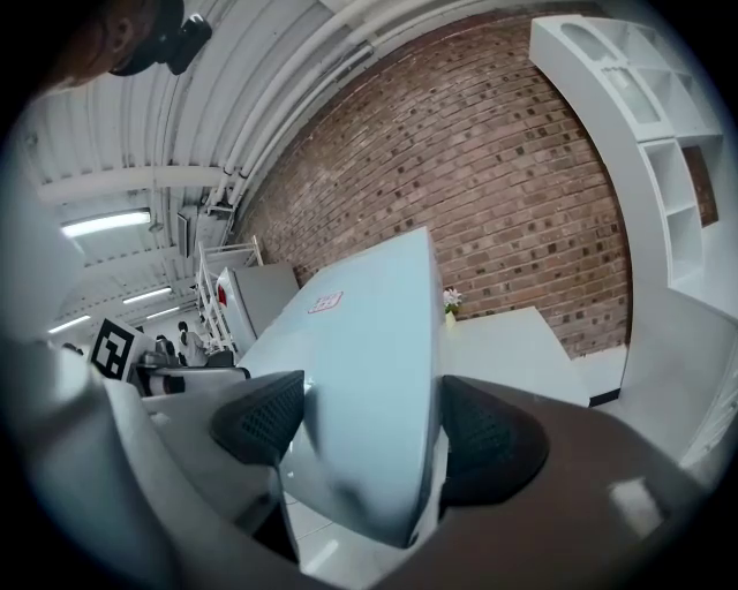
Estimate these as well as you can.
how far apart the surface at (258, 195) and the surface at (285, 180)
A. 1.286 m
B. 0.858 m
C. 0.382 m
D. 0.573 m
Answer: D
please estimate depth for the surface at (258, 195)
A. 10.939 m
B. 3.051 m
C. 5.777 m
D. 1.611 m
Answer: D
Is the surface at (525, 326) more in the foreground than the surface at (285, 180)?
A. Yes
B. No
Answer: A
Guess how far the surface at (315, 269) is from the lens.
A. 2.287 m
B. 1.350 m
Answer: B
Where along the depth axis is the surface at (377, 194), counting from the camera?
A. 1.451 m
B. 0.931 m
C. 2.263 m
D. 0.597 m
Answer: B
